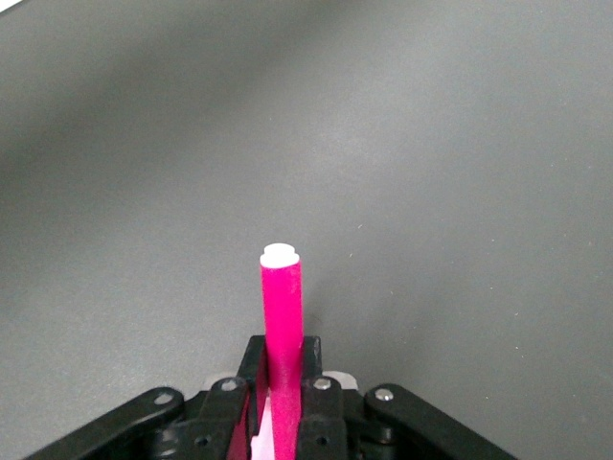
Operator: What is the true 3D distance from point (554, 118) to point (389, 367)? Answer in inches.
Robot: 13.0
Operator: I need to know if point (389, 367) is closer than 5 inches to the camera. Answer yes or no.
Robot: no
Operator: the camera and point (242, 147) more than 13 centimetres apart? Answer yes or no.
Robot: yes
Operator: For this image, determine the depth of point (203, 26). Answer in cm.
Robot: 35.4
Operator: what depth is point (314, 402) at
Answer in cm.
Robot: 10.9
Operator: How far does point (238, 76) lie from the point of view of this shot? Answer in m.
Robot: 0.340
